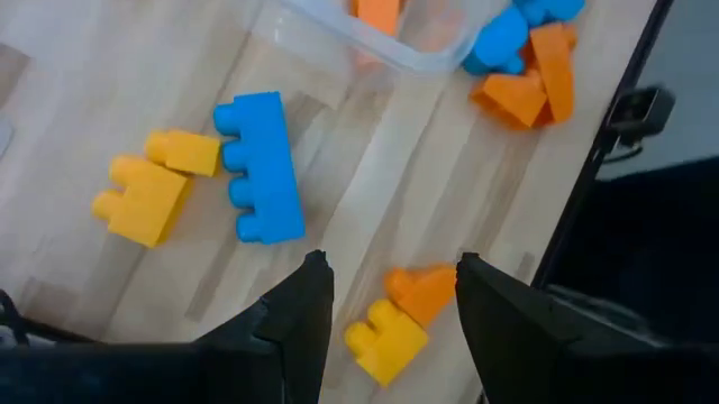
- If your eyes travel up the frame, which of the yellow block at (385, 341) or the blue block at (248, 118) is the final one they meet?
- The blue block
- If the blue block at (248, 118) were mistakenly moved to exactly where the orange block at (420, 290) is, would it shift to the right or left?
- Right
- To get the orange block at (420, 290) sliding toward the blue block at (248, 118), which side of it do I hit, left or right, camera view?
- Right
